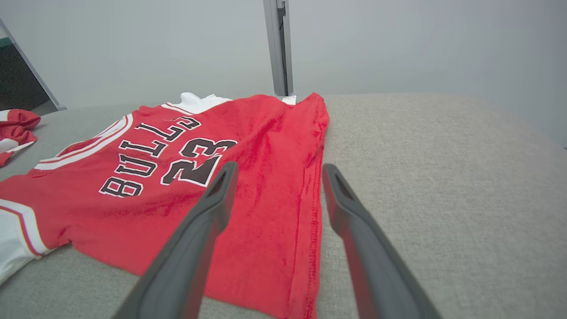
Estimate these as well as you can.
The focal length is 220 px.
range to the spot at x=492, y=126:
28.9 centimetres
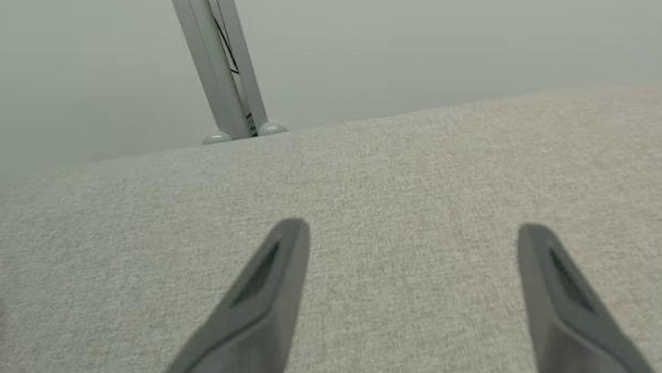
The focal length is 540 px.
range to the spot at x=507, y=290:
20.9 centimetres
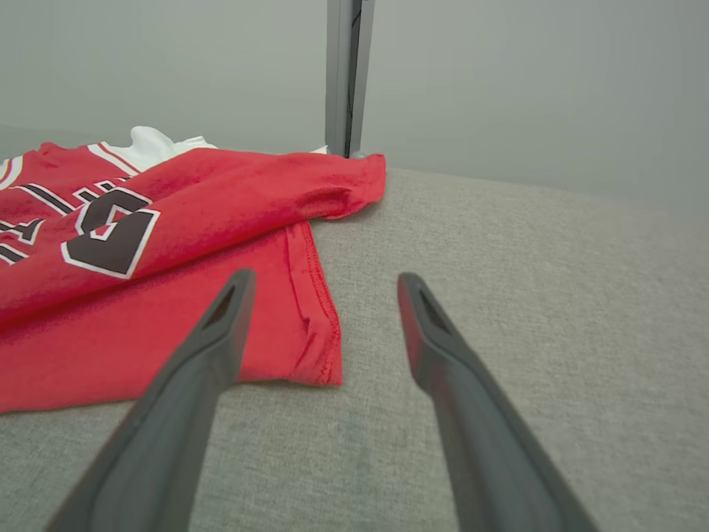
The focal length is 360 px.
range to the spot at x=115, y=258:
17.8 centimetres
